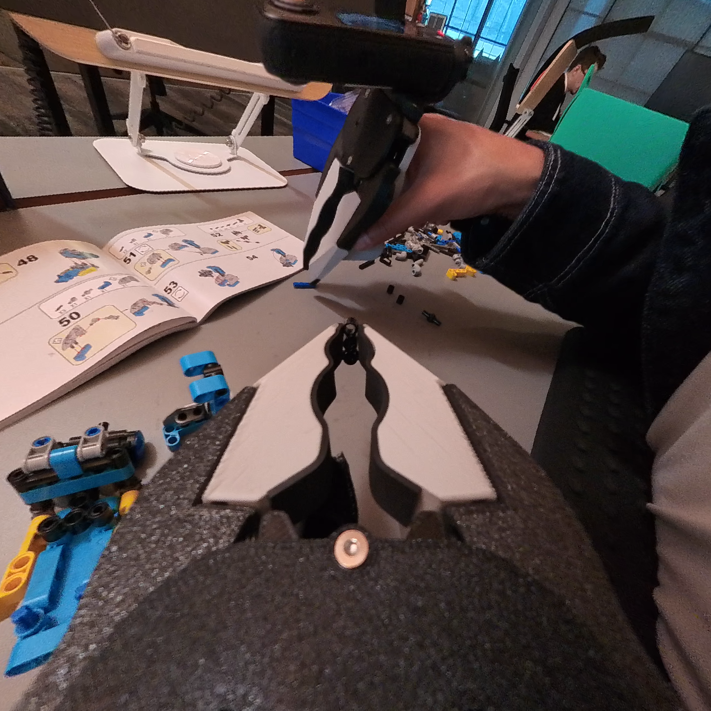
Using depth, how far is the spot at (637, 364) from the spot at (683, 96) in centimetres? Number only. -> 643.9
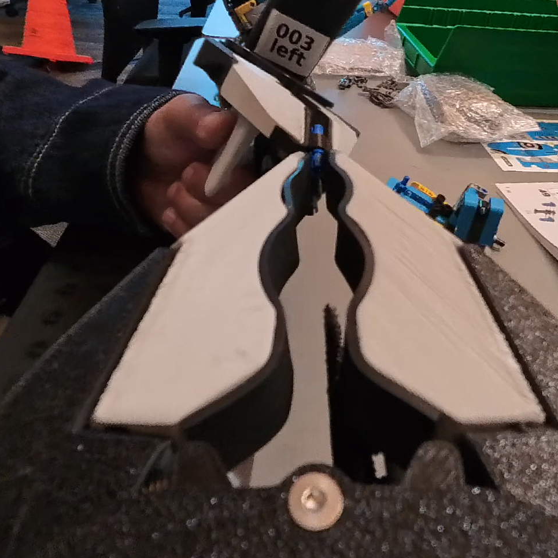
Using depth, how far is the spot at (359, 417) from the spot at (7, 242) in centimetres? Number only. -> 35.1
